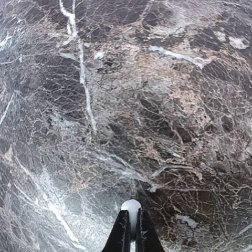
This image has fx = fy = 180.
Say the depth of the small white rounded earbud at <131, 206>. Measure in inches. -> It's roughly 3.9 inches from the lens.
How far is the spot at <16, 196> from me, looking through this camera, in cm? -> 13.9 centimeters.
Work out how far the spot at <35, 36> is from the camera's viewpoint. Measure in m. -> 0.166 meters, roughly.
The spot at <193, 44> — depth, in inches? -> The camera is 4.6 inches from the spot at <193, 44>.
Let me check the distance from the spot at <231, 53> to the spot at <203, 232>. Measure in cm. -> I'd say 12.5 centimeters.
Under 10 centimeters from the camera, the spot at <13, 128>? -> no
